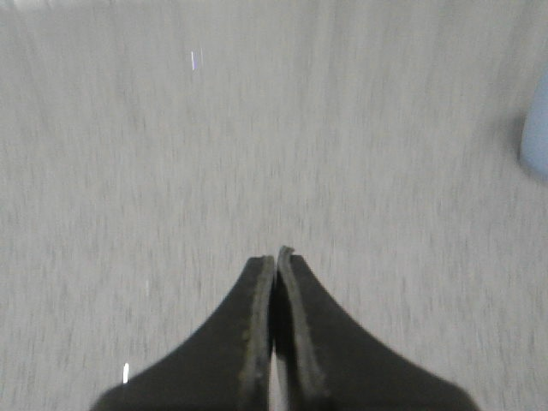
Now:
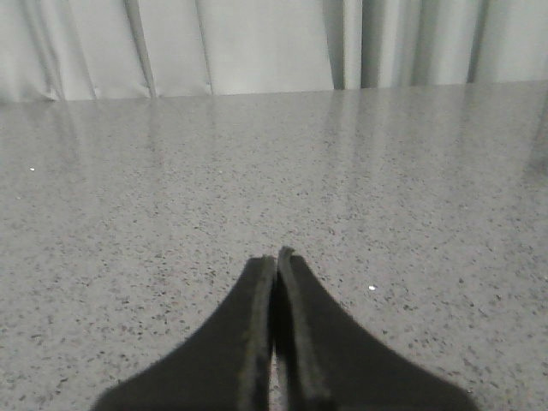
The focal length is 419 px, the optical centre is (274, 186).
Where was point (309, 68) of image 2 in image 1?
out of view
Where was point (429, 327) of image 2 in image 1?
hidden
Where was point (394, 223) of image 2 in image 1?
[354, 217]
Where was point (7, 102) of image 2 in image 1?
out of view
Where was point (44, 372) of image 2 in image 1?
[74, 389]
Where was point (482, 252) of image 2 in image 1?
[423, 252]
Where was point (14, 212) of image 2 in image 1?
[5, 204]
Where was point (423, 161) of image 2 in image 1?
[388, 129]
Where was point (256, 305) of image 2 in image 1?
on the gripper
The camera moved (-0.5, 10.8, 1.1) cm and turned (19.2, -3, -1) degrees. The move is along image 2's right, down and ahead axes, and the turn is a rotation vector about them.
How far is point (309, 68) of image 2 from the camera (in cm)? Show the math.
Same point in image 1: out of view, so can't triangulate
Depth by eye ≈ 65.5 cm
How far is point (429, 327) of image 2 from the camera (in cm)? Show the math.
Same point in image 1: hidden, so can't triangulate
Depth by eye ≈ 20.5 cm
